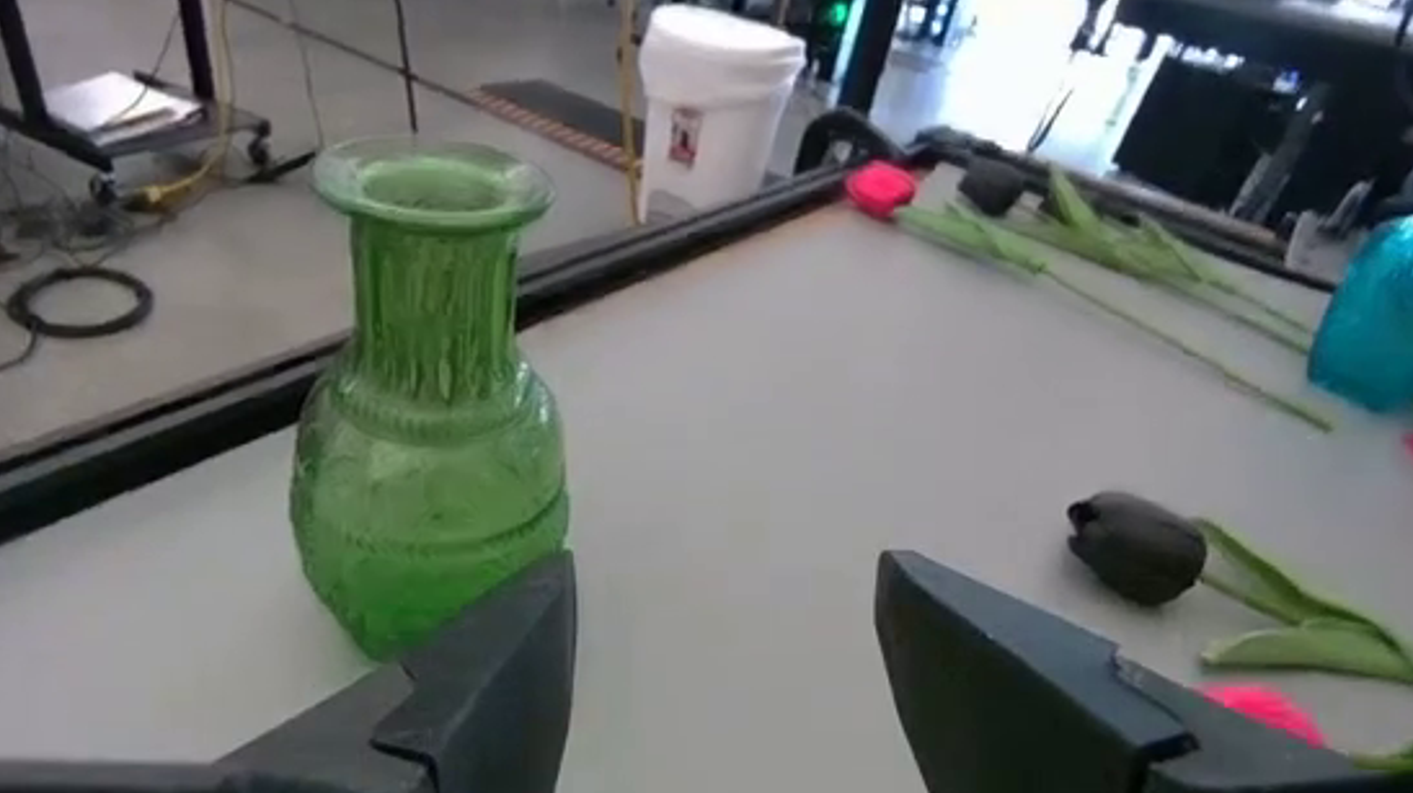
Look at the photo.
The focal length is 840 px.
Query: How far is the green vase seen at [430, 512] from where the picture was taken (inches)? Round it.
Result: 8 in
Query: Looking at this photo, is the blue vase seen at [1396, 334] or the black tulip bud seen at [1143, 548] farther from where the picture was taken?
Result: the blue vase
